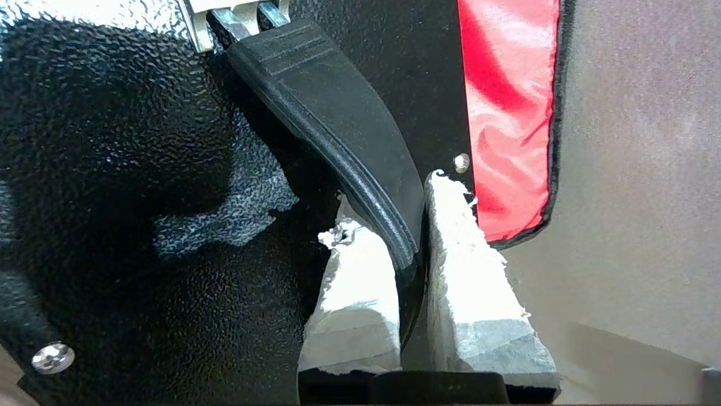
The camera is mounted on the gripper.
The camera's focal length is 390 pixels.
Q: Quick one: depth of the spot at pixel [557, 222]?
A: ~386 millimeters
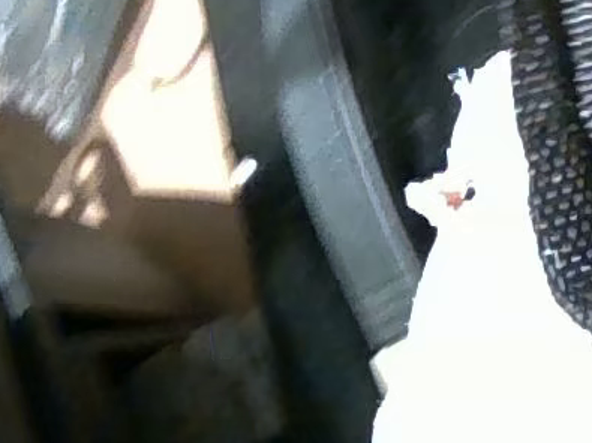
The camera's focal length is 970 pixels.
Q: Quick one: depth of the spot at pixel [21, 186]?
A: ~728 millimeters
